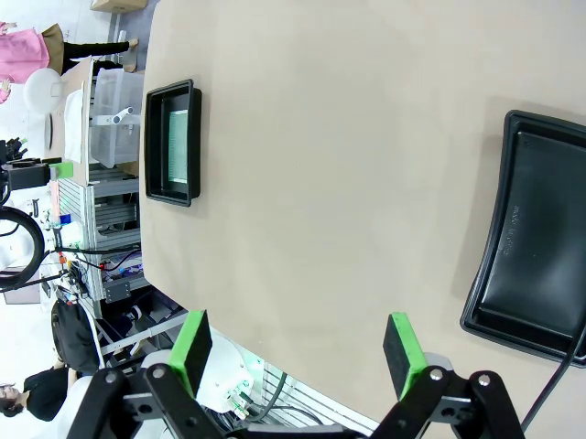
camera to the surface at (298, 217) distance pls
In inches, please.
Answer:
15.2 inches, roughly.
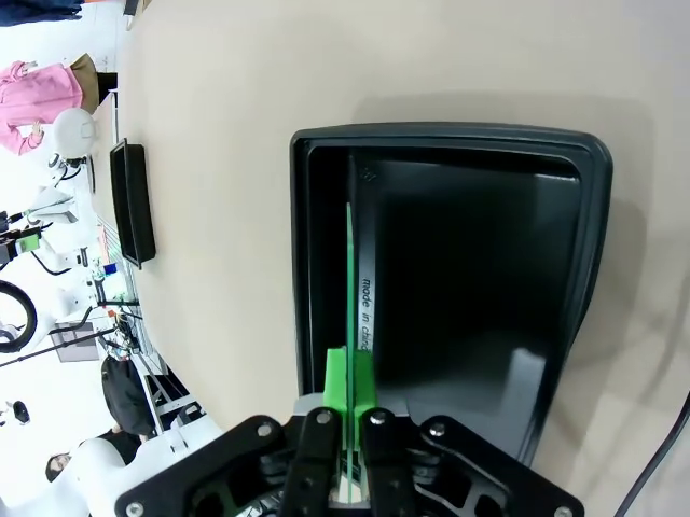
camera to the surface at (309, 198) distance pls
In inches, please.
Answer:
7.2 inches, roughly.
